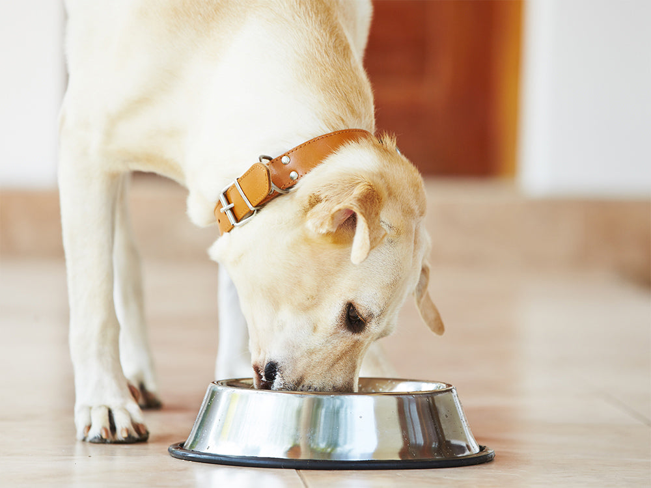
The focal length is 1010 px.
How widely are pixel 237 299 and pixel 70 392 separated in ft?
1.76

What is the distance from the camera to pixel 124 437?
7.10 ft

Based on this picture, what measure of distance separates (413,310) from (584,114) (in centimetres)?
281

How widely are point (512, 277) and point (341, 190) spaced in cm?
495

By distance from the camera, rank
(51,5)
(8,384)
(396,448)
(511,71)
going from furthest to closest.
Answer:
(511,71) → (51,5) → (8,384) → (396,448)

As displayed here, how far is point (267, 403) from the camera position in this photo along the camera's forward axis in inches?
76.0

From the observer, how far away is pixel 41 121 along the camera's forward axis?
280 inches

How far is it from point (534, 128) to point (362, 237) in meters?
5.75

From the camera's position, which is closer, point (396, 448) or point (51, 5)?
point (396, 448)

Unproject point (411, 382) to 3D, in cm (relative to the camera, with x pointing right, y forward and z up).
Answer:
(19, 227, -31)

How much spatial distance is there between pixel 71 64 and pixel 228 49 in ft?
1.36

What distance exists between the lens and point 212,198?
230 cm

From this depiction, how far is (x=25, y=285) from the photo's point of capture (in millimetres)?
5578

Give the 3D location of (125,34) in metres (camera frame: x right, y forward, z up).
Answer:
(-0.46, 2.34, 0.49)

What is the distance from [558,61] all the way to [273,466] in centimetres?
590

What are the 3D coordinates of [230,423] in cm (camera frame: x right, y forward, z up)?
(-18, 197, -35)

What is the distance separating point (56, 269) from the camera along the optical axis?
253 inches

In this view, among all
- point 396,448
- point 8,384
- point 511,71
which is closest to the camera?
point 396,448

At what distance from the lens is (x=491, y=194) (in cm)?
740

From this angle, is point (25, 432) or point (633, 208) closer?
point (25, 432)

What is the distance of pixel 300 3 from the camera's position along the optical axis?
7.81 feet

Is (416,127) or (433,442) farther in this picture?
(416,127)

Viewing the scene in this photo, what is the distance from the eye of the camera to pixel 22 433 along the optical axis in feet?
7.25
